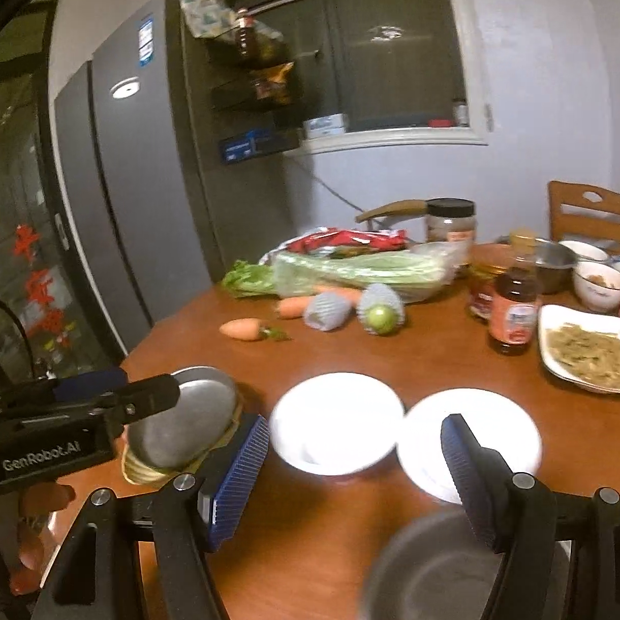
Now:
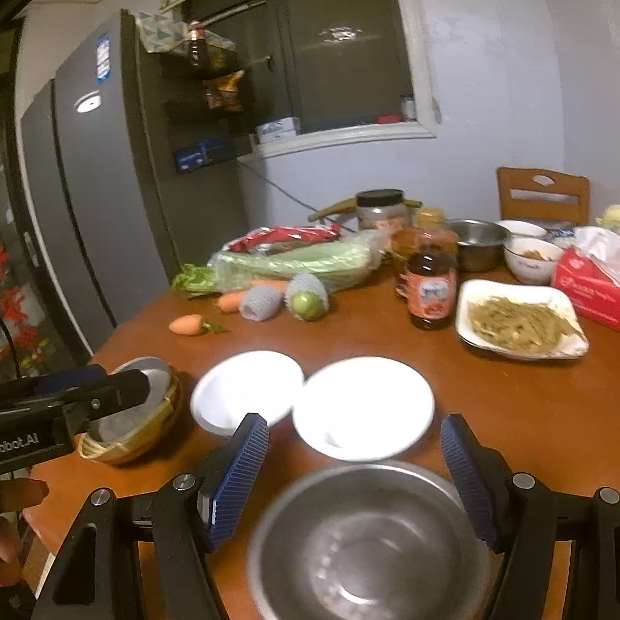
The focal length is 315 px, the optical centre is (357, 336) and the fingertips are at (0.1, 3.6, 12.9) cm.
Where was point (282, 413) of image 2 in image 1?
[386, 451]
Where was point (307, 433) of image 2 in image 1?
[416, 474]
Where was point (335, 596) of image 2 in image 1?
out of view
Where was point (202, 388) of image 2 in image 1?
[280, 411]
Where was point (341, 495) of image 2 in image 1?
[444, 537]
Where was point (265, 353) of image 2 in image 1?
[353, 376]
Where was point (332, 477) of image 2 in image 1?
[444, 521]
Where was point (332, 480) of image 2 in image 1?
[443, 524]
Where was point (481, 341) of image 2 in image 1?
[563, 371]
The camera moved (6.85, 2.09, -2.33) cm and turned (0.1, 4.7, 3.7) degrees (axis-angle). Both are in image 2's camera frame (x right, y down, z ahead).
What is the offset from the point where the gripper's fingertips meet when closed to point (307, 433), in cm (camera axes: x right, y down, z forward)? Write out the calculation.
Same point in image 1: (416, 474)
Lens distortion: too large to triangulate
Estimated depth ≈ 22.6 cm
Right of the camera ≈ -3.7 cm
Down from the camera ≈ 7.3 cm
Offset = (right, down, depth) − fingertips = (-3.7, 7.3, 22.6) − (0.1, 3.6, 12.9) = (-3.8, 3.7, 9.7) cm
Between the fingers? no
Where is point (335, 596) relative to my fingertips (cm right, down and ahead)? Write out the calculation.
Same point in image 1: out of view, so can't triangulate
Estimated depth ≈ 16.1 cm
Right of the camera ≈ -1.5 cm
Down from the camera ≈ 17.9 cm
Offset = (right, down, depth) − fingertips = (-1.5, 17.9, 16.1) − (0.1, 3.6, 12.9) = (-1.6, 14.3, 3.2) cm
Between the fingers? no
